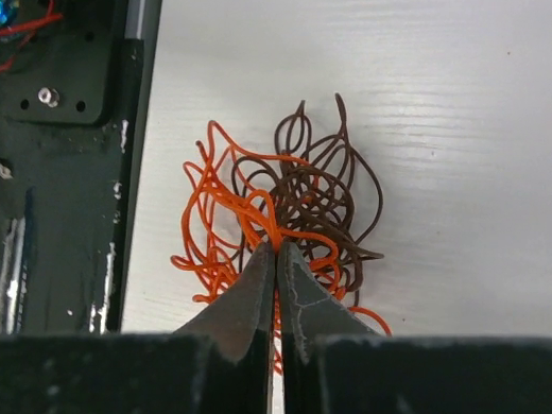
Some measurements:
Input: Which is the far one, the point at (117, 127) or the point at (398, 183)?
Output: point at (117, 127)
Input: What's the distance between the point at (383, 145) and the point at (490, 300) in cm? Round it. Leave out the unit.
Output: 8
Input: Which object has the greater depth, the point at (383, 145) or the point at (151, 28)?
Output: point at (151, 28)
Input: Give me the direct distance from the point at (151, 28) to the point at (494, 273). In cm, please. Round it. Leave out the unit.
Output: 22
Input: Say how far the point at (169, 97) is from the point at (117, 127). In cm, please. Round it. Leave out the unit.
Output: 4
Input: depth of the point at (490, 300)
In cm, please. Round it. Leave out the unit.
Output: 20
